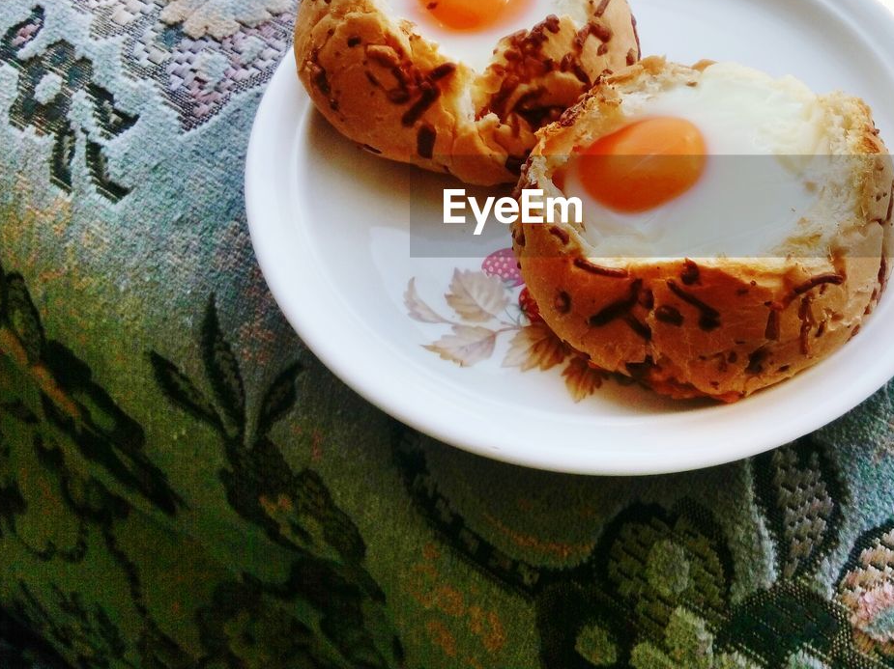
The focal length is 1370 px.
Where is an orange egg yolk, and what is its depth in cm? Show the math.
Pixel: (643, 164)
Opposite edges: (581, 182), (705, 144)
Apparent size = sqrt((705 - 581)**2 + (182 - 144)**2) = 130 px
True size ~ 3.4 cm
Depth = focal length * true size / apparent size = 1370 * 3.4 / 130 = 35.8 cm
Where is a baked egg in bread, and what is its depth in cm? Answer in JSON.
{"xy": [710, 224], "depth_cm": 35.1}
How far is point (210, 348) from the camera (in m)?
0.365
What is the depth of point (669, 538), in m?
0.331
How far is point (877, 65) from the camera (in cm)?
41.2
